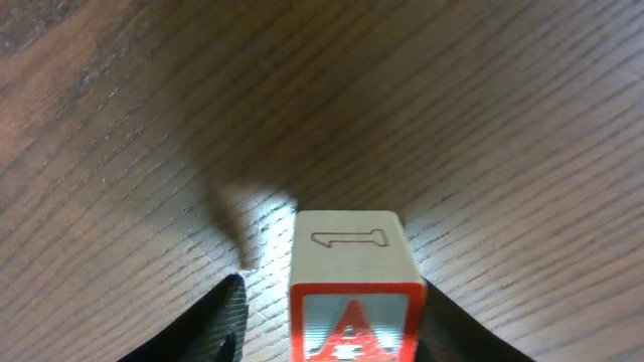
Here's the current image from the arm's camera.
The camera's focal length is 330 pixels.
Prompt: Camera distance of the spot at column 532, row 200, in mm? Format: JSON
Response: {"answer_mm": 95}

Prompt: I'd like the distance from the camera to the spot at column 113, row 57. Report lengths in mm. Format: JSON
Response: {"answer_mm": 76}

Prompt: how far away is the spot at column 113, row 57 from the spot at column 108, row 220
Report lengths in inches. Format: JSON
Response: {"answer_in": 1.8}

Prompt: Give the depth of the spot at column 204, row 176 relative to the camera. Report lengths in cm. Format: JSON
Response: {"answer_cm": 9.0}

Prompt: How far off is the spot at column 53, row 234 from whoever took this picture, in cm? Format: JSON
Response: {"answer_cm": 9.7}

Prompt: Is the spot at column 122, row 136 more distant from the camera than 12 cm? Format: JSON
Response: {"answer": false}

